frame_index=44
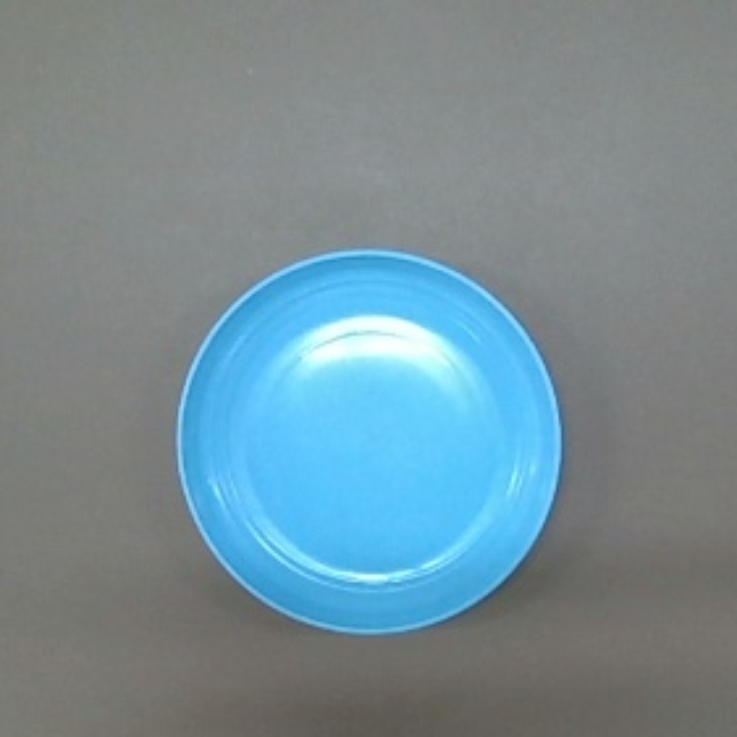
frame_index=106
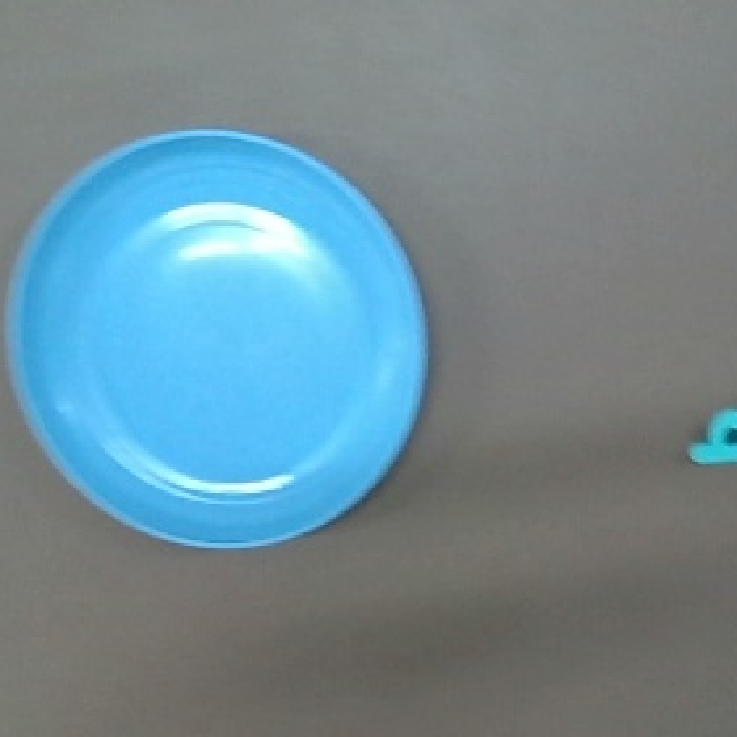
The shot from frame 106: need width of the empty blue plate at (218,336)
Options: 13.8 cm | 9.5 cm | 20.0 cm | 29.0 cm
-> 20.0 cm
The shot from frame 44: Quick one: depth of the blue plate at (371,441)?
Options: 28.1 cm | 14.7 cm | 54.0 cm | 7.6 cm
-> 54.0 cm
